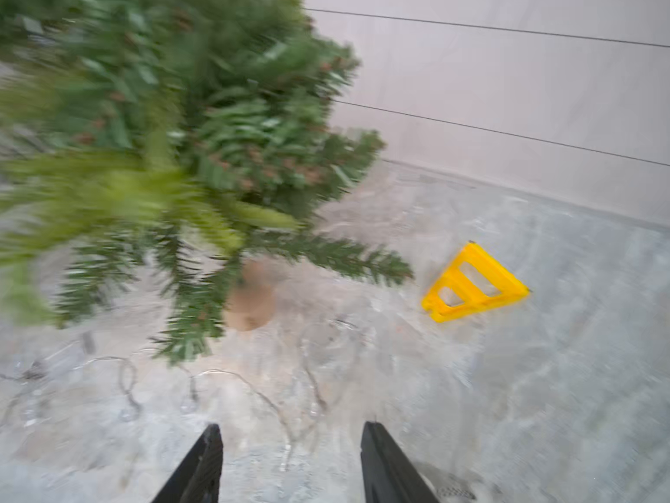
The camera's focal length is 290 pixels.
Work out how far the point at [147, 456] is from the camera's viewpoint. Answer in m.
0.273
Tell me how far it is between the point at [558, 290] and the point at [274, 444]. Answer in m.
0.411
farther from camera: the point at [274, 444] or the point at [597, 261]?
point at [597, 261]
